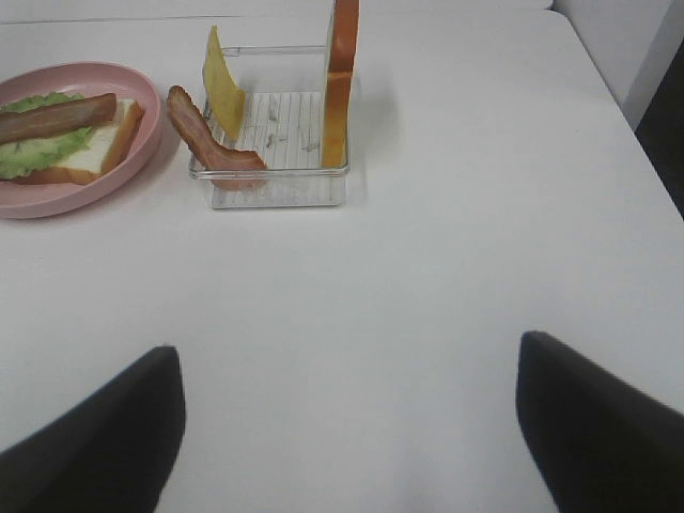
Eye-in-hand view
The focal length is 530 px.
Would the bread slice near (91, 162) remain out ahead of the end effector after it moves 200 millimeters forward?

Yep.

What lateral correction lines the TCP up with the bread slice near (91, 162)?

8.5 inches left.

